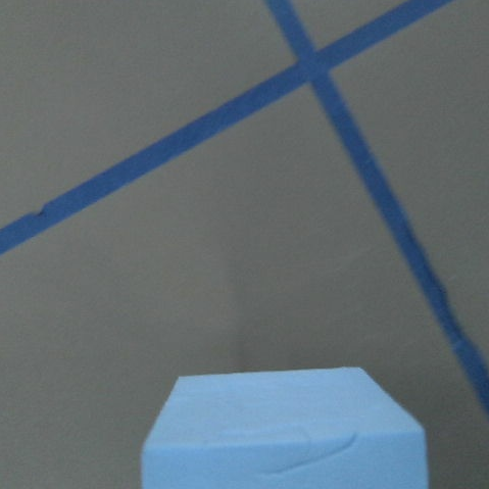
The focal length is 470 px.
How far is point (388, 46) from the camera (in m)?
0.202
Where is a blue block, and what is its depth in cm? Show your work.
Position in the image: (301, 428)
Edge pixels: (152, 428), (422, 428)
Size in pixels = 422 − 152 = 270 px
Physical size ≈ 6.6 cm
Distance from the camera = focal length × physical size ÷ size in pixels = 470 × 6.6 ÷ 270 = 11.5 cm
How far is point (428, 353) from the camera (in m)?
0.201
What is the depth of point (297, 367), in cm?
19.9
